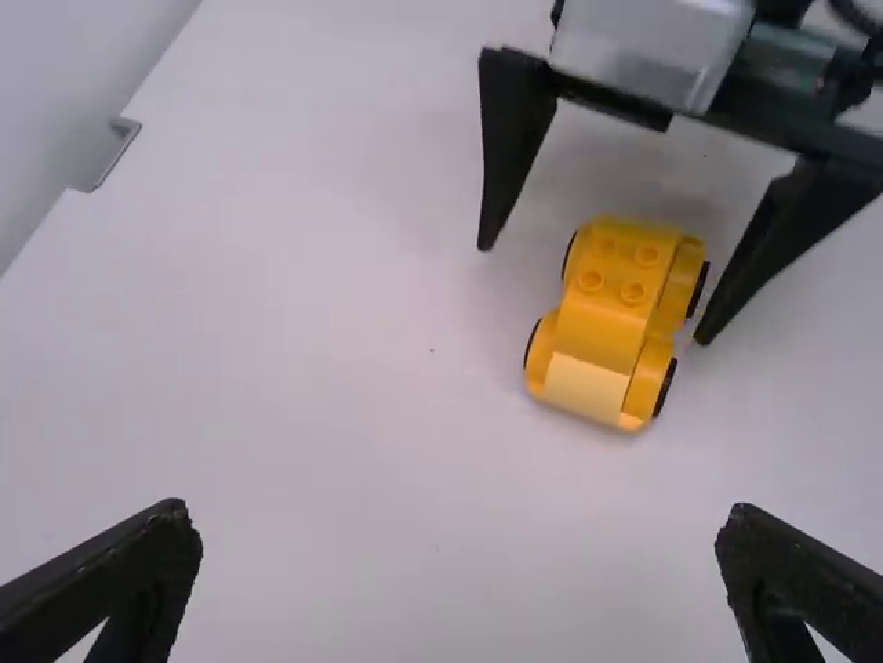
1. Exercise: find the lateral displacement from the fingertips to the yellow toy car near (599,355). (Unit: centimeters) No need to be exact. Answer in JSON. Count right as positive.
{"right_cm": 6}
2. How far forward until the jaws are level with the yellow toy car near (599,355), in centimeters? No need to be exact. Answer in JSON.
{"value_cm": 11}
